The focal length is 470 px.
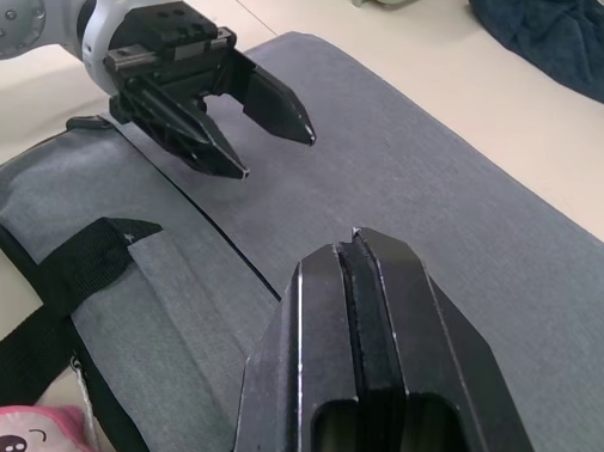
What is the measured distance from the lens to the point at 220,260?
0.247 m

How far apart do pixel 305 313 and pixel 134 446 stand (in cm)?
17.7

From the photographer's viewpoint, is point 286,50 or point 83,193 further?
point 286,50

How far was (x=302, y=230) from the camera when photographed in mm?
265

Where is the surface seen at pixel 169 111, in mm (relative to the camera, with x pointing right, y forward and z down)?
(-65, 231, -56)

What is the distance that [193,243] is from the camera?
25.2 centimetres

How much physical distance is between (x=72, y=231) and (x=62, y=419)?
94mm

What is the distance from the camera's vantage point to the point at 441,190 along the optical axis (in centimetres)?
30.0

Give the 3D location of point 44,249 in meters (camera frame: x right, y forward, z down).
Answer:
(-0.137, 0.252, 0.012)

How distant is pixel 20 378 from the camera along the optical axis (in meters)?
0.251

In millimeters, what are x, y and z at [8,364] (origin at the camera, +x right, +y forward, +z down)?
(-156, 253, 73)

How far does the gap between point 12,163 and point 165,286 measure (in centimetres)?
14.3

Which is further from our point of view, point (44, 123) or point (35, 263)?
point (44, 123)

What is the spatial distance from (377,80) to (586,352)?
0.234m

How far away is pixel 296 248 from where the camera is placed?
0.257 metres

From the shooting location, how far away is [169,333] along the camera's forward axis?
227mm

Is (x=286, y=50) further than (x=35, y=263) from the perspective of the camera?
Yes

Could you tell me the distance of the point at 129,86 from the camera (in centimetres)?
23.5

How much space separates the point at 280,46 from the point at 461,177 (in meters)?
0.185

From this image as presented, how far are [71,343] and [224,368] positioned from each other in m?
0.102

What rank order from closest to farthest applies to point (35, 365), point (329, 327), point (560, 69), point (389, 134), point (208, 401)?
1. point (329, 327)
2. point (208, 401)
3. point (35, 365)
4. point (389, 134)
5. point (560, 69)

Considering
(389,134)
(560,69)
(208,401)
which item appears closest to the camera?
(208,401)

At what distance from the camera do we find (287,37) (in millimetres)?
397
